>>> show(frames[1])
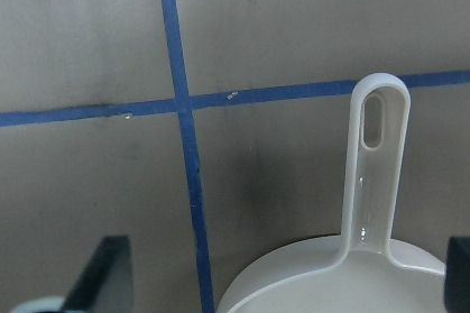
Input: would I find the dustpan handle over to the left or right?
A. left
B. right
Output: B.
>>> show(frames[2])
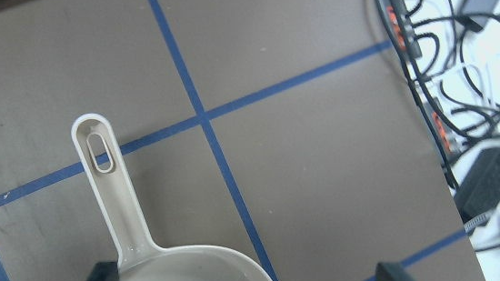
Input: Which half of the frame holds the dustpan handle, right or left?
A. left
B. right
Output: A.
